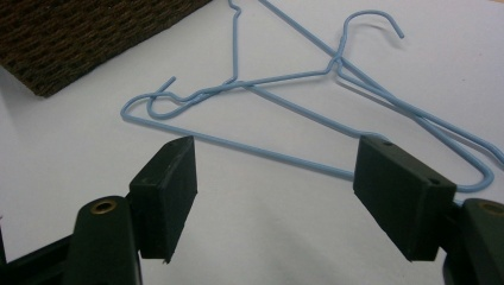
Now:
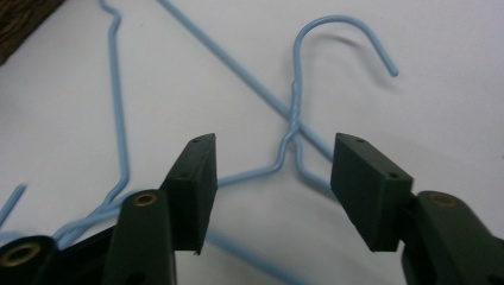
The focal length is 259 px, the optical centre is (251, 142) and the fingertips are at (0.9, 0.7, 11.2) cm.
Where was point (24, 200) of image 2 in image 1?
[174, 83]
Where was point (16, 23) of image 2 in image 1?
[183, 7]
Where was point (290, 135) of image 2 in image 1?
[335, 58]
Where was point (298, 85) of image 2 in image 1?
[344, 37]
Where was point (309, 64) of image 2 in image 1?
[352, 35]
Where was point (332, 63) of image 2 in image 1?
[366, 35]
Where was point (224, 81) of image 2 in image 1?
[299, 39]
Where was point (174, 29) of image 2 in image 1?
[272, 17]
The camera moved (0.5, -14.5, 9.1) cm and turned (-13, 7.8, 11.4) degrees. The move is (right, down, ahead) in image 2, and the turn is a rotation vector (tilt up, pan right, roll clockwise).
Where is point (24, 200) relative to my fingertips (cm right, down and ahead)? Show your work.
Same point in image 1: (174, 83)
Lens distortion: small
With the camera's turn undone = (174, 83) rotated by (13, -7.8, -11.4) degrees = (108, 35)
Shift in y = 35 - 200 = -165 px
Pixels from centre = 35 - 142 = -107 px
Depth = (focal length * move down - pixels from centre * move ahead) / shift = (259 * (-14.5) - (-107) * 9.1) / (-165) = (-3755.5 - (-973.7)) / (-165) = -2781.8 / (-165) = 16.9 cm
Right of the camera ≈ -15.0 cm
Down from the camera ≈ 3.8 cm
Offset = (right, down, depth) - fingertips = (-15.0, 3.8, 16.9) - (0.9, 0.7, 11.2) = (-15.9, 3.1, 5.7) cm
Between the fingers? no
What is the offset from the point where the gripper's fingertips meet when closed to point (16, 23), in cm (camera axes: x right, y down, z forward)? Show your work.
Same point in image 1: (183, 7)
Lens distortion: small
With the camera's turn undone = (183, 7) rotated by (13, -7.8, -11.4) degrees = (90, -66)
Shift in y = -66 - 23 = -89 px
Pixels from centre = -66 - 142 = -208 px
Depth = (focal length * move down - pixels from centre * move ahead) / shift = (259 * (-14.5) - (-208) * 9.1) / (-89) = (-3755.5 - (-1892.8)) / (-89) = -1862.7 / (-89) = 20.9 cm
Right of the camera ≈ -19.1 cm
Down from the camera ≈ -9.7 cm
Offset = (right, down, depth) - fingertips = (-19.1, -9.7, 20.9) - (0.9, 0.7, 11.2) = (-20.0, -10.4, 9.7) cm
Between the fingers? no
